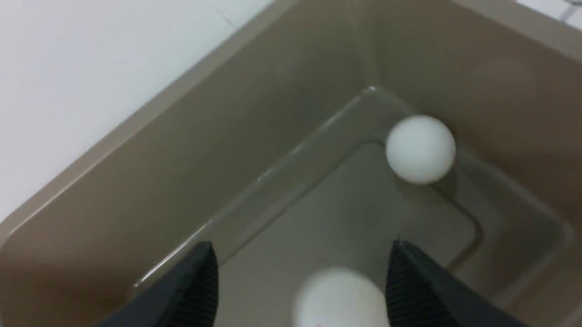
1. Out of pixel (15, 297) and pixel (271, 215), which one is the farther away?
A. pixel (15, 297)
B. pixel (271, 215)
B
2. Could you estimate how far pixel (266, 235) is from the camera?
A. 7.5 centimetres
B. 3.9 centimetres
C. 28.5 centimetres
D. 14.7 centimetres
C
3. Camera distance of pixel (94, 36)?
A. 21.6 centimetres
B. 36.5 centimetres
A
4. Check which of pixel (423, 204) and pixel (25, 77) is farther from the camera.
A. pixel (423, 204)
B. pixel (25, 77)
A
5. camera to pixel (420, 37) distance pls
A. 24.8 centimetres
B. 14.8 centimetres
A
